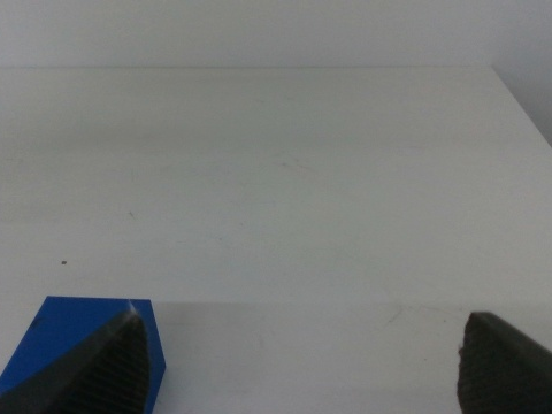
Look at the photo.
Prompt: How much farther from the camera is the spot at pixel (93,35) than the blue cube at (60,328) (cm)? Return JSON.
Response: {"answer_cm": 36.5}

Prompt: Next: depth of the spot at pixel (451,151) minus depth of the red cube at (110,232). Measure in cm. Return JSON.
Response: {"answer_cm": null}

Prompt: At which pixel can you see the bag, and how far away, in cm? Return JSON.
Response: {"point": null, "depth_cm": null}

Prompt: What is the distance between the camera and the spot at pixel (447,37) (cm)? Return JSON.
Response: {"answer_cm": 60.0}

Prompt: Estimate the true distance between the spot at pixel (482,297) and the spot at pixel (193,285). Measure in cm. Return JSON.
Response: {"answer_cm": 17.8}

